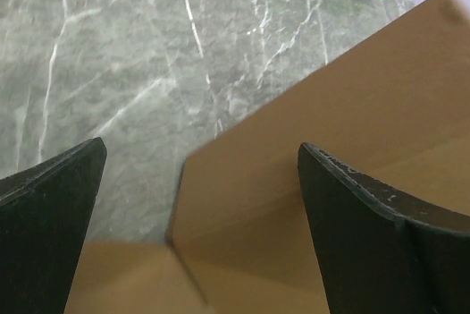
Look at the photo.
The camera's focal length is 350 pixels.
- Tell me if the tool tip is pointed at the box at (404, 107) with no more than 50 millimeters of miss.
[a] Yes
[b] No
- b
